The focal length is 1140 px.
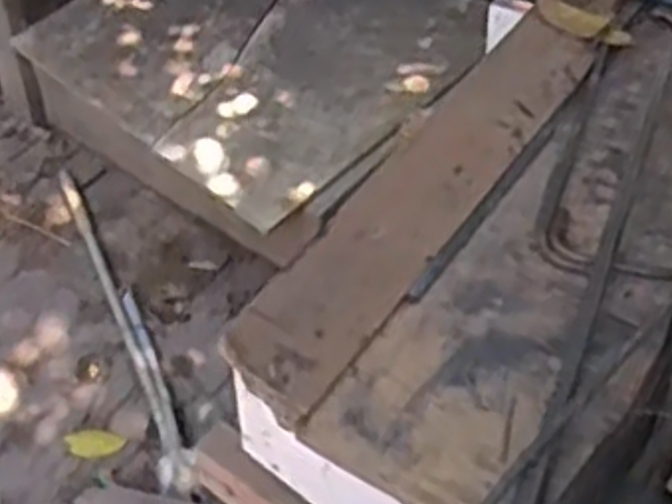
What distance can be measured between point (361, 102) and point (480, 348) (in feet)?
3.168

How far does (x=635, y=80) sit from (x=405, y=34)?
0.855 m

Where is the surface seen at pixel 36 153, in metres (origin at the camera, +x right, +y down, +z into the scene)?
(-0.502, -0.164, 1.889)

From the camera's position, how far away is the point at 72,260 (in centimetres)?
175.8

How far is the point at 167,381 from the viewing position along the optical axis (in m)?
1.618

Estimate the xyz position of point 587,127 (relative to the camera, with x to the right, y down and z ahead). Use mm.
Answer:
(201, -99, 921)

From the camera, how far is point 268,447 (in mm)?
835

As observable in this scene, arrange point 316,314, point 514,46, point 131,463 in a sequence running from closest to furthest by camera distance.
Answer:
point 316,314 → point 514,46 → point 131,463

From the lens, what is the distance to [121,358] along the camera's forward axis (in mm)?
1654

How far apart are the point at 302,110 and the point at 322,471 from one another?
96.3 cm

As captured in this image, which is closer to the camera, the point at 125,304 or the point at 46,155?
the point at 125,304

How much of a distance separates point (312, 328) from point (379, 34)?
1.084 metres

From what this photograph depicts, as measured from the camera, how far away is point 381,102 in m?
1.688

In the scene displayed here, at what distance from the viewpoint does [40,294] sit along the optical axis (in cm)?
173.0

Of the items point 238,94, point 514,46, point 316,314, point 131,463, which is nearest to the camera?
point 316,314

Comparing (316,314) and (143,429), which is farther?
(143,429)

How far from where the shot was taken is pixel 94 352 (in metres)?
1.662

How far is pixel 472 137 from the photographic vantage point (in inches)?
35.44

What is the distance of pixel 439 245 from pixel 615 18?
31.6 cm

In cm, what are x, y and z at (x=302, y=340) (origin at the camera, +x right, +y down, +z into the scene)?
(-2.3, 5.9, 76.7)

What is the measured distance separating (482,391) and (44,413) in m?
1.006

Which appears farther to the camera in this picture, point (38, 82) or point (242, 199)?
point (38, 82)

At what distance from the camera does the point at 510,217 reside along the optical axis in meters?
0.852
